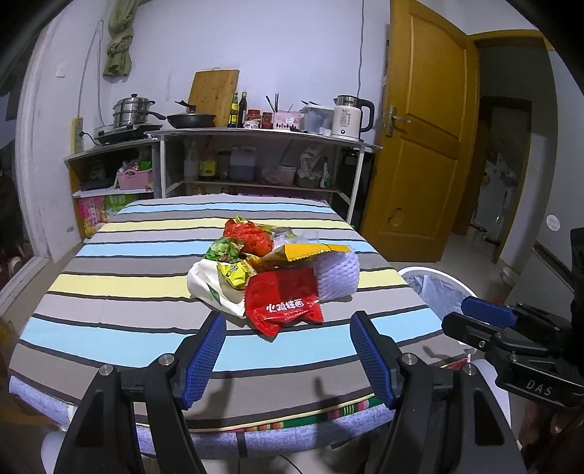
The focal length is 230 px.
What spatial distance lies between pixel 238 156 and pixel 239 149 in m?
0.048

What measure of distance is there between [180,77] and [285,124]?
877 mm

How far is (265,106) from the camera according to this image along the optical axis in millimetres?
1205

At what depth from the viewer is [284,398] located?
160 mm

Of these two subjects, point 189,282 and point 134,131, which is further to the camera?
point 134,131

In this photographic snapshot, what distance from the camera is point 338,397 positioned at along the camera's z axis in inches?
6.37

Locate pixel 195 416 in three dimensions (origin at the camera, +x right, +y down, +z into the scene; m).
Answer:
(-0.074, 0.127, 0.131)

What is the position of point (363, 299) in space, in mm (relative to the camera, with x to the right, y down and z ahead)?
(100, 60, 288)

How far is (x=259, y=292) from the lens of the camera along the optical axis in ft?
0.750

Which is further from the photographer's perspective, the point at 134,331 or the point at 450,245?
the point at 450,245

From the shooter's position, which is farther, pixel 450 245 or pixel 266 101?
pixel 450 245

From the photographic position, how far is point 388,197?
1209 mm

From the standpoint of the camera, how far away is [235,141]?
1.238 m

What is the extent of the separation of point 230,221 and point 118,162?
1194 millimetres

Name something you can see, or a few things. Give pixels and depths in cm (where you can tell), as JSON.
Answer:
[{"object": "yellow door", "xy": [427, 146], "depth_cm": 105.9}, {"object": "yellow snack bag", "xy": [310, 252], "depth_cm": 21.6}, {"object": "striped tablecloth", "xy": [110, 284], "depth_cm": 23.9}, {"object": "white foam fruit net", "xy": [338, 275]}, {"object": "white bag", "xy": [206, 284], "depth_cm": 23.2}, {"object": "red noodle wrapper", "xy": [283, 297], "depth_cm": 24.8}]

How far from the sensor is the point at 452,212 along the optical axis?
1.326 m

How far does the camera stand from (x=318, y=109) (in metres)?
1.053

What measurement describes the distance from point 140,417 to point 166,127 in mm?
1546
